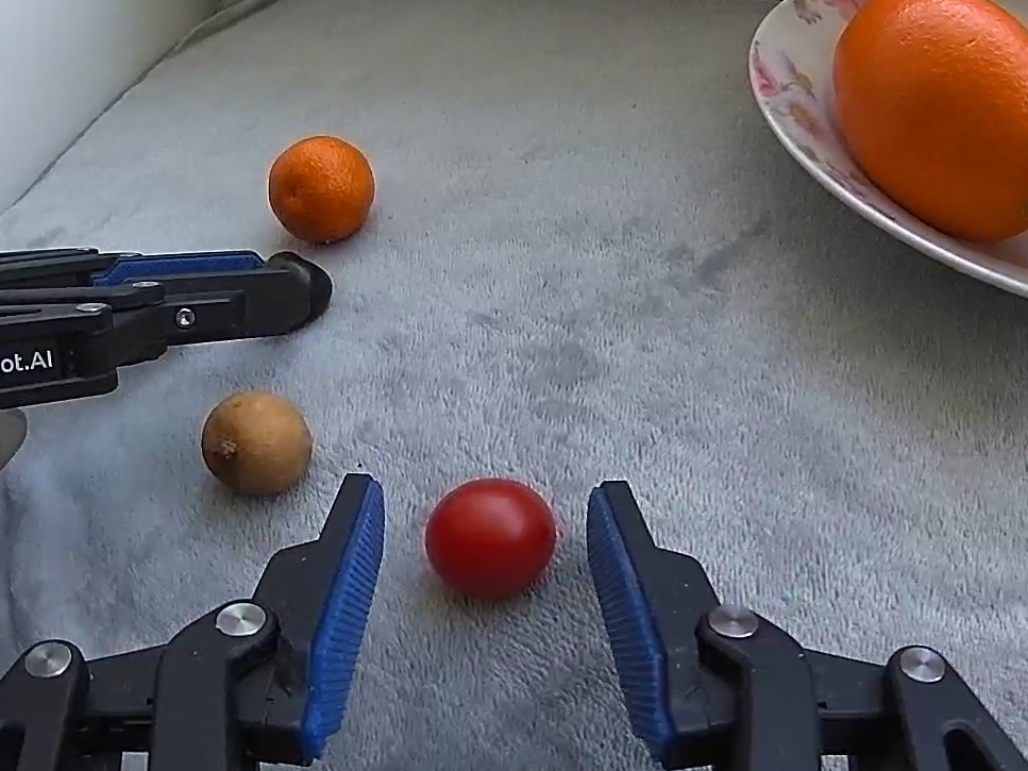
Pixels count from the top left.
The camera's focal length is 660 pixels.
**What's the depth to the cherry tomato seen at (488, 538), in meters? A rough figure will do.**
Maybe 0.12 meters.

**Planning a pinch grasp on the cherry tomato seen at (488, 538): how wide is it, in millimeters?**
It's about 25 millimeters across.

